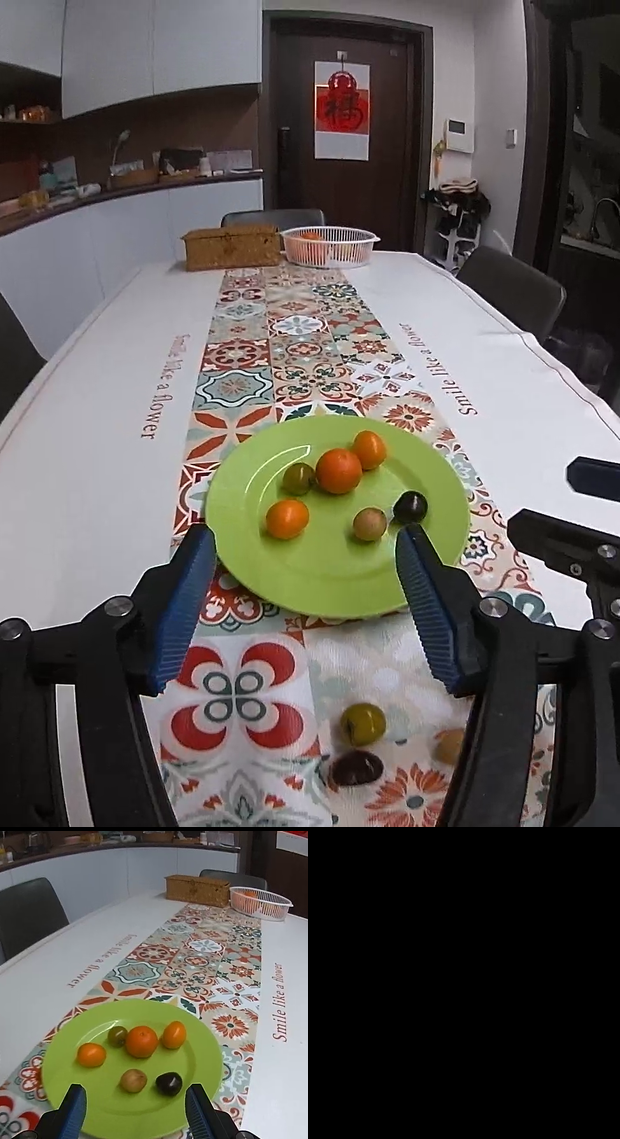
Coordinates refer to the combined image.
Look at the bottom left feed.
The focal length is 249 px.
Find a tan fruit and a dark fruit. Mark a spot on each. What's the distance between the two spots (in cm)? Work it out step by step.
Tan fruit: pixel (133, 1080), depth ≈ 26.3 cm
Dark fruit: pixel (169, 1083), depth ≈ 25.7 cm
Offset across the image ≈ 3.8 cm
Depth offset = 26.3 - 25.7 = 0.6 cm
Total distance = √(offset across the image² + depth offset²) = √(3.8² + 0.6²) = 3.8 cm
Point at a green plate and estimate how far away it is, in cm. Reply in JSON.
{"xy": [128, 1120], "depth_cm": 23.8}
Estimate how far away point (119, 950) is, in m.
0.566
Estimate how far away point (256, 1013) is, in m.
0.375
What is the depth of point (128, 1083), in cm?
26.4
